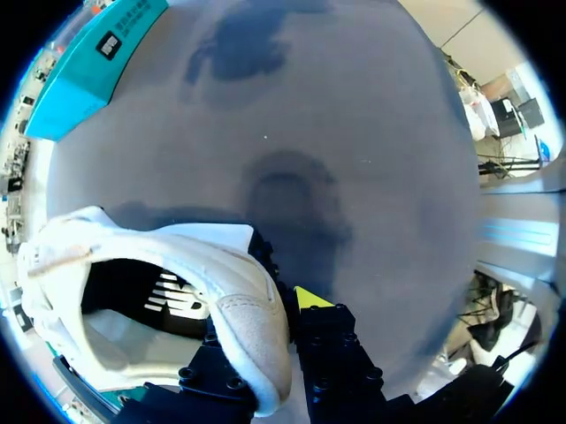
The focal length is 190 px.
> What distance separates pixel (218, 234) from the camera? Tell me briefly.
Close to 12.5 centimeters.
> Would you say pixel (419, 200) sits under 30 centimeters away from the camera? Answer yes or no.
yes
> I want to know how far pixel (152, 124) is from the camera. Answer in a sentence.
I'd say 17.3 centimeters.
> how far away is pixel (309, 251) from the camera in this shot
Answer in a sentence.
I'd estimate 18.2 centimeters.
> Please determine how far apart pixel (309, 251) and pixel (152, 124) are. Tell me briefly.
24.2 centimeters or so.
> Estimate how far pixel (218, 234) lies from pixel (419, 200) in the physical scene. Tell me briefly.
approx 22.0 centimeters
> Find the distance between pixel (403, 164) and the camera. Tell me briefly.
17.9 centimeters from the camera.
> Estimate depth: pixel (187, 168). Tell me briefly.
Around 17.6 centimeters.
